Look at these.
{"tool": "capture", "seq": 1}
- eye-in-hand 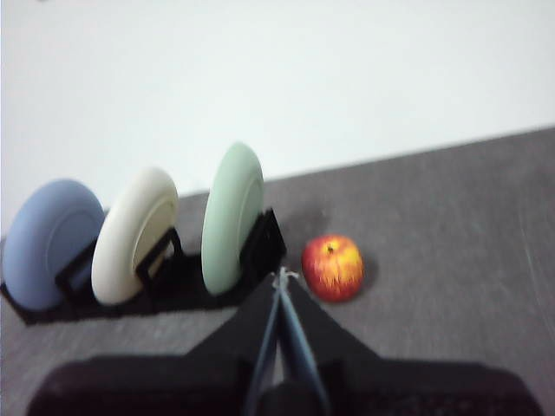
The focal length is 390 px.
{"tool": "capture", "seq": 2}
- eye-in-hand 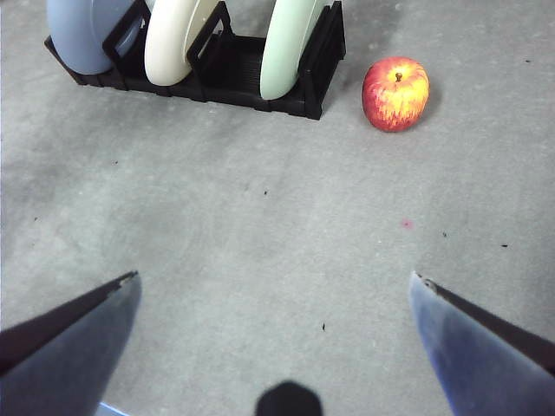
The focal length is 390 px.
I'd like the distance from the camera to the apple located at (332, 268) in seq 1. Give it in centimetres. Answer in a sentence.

It's 42.5cm away.

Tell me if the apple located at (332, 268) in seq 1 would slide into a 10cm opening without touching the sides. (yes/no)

yes

